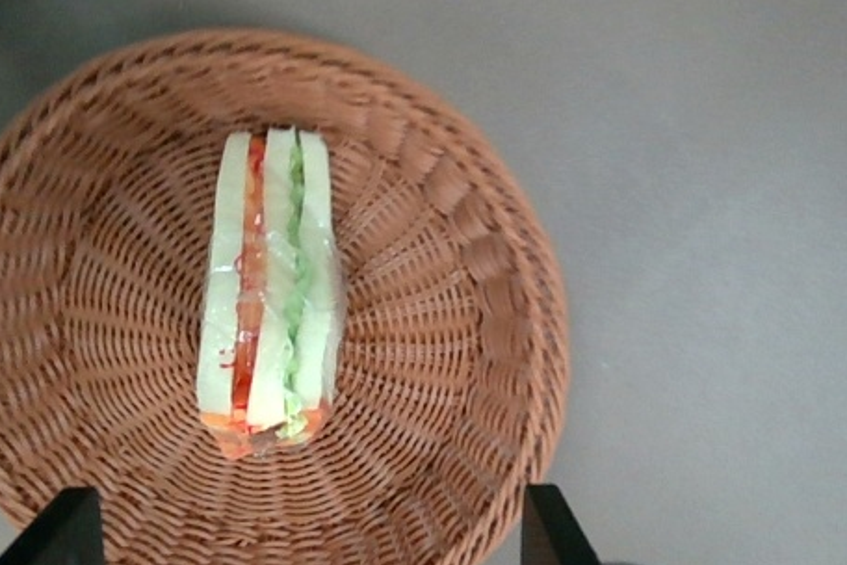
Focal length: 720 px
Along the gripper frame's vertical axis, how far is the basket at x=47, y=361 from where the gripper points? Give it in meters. Down: 0.036 meters
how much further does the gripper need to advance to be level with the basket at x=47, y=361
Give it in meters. 0.209 meters
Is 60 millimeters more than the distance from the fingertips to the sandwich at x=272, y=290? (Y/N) N
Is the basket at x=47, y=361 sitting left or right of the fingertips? Left
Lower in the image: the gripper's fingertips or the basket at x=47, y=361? The gripper's fingertips
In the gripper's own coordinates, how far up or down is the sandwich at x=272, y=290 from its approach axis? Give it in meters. Up: 0.020 meters
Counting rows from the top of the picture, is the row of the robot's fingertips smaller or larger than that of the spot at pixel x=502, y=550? Smaller
